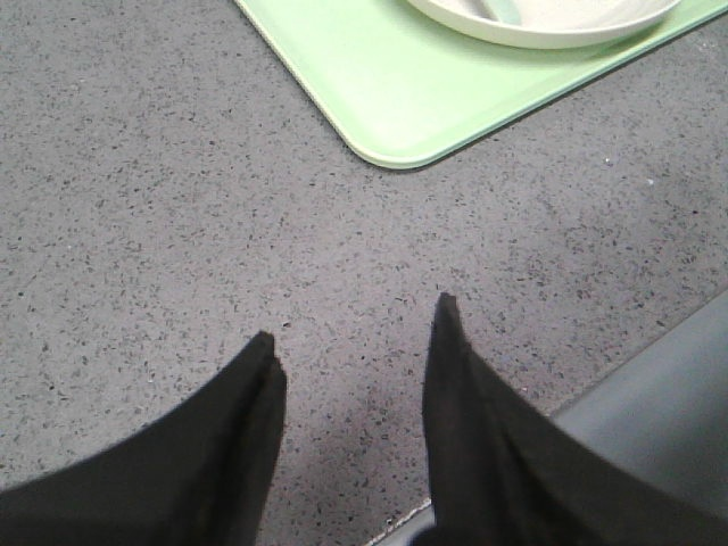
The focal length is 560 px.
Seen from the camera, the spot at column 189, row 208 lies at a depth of 29 cm.
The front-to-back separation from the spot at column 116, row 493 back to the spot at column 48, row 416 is 17 cm.
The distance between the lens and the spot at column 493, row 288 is 27 cm.
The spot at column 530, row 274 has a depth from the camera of 28 cm.
